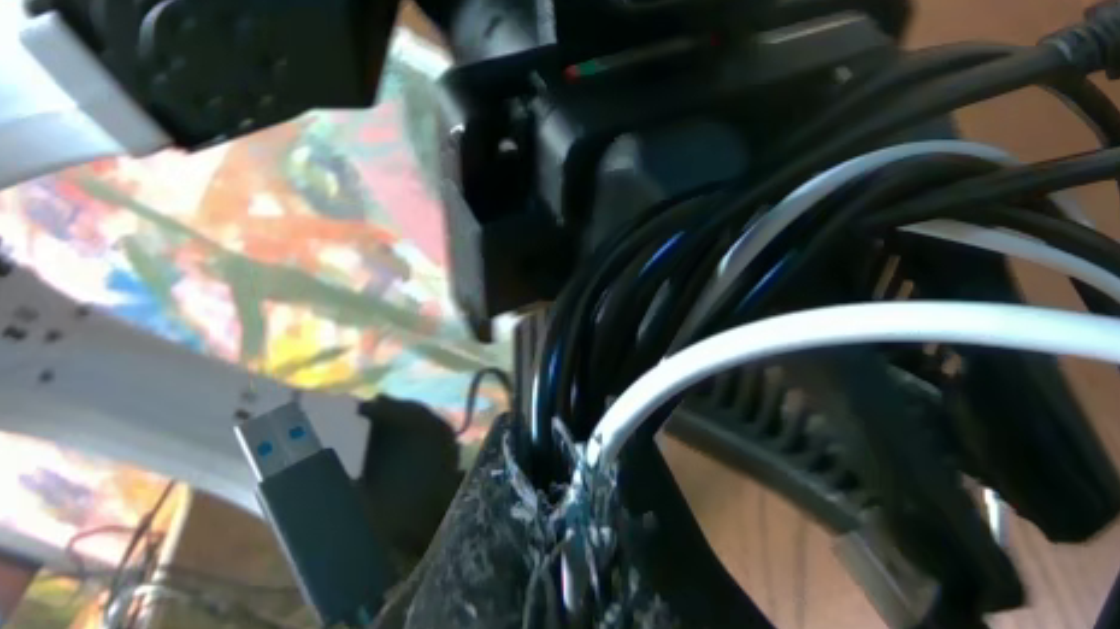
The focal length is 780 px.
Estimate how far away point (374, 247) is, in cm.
111.7
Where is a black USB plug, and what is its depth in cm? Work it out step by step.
Pixel: (311, 502)
Edge pixels: (278, 535), (359, 497)
Span in the image = √((359 - 278)² + (535 - 497)²) = 89 px
Physical span ≈ 4.2 cm
Distance = focal length · physical span / span in the image = 780 · 4.2 / 89 = 36.8 cm
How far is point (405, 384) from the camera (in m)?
1.320
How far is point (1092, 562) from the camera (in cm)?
26.7
